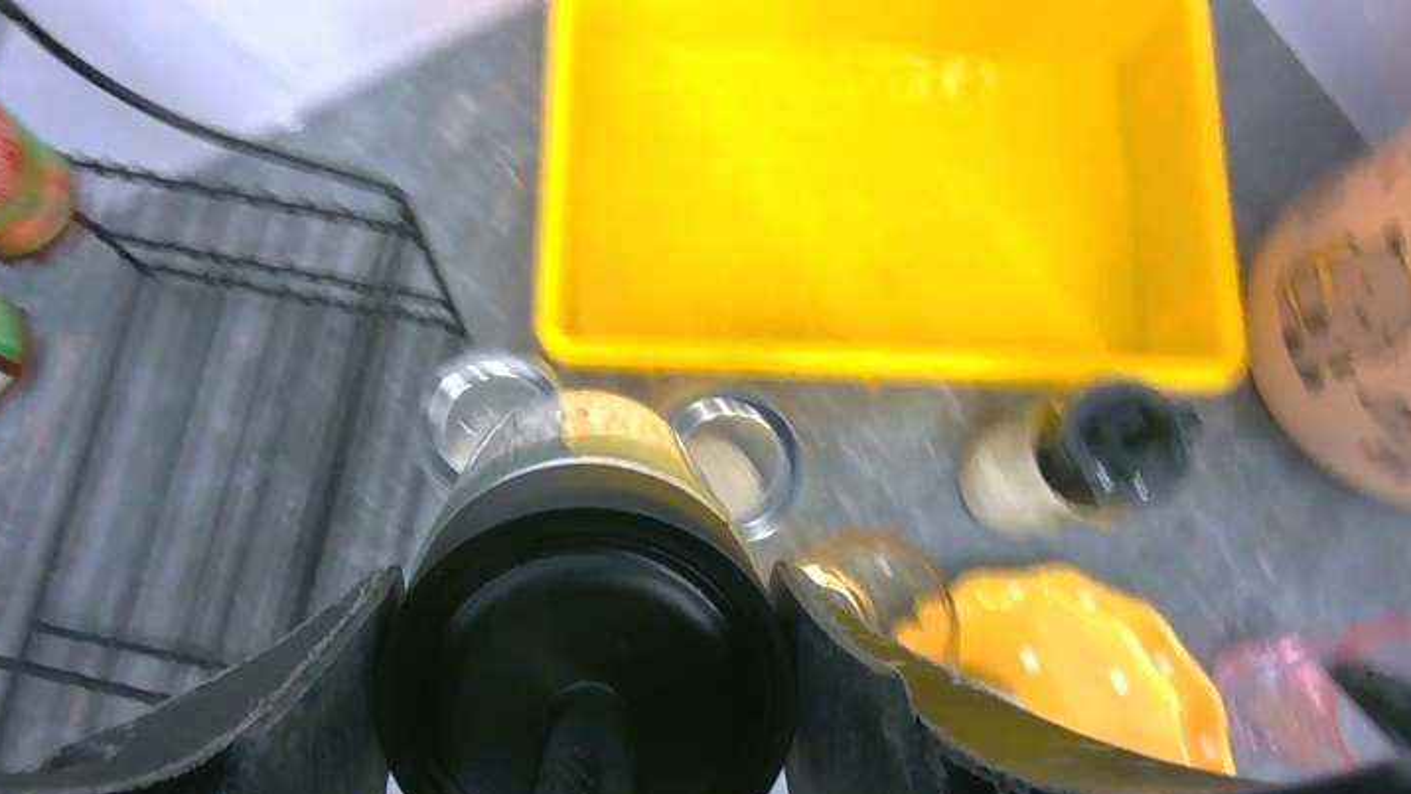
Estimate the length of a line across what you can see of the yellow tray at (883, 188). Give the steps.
Actual size ≈ 37.3 cm
Edges: (541, 195), (1226, 195)
Size in pixels = 1226 - 541 = 685 px
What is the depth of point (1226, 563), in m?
0.484
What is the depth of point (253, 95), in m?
0.501
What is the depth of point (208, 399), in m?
0.489
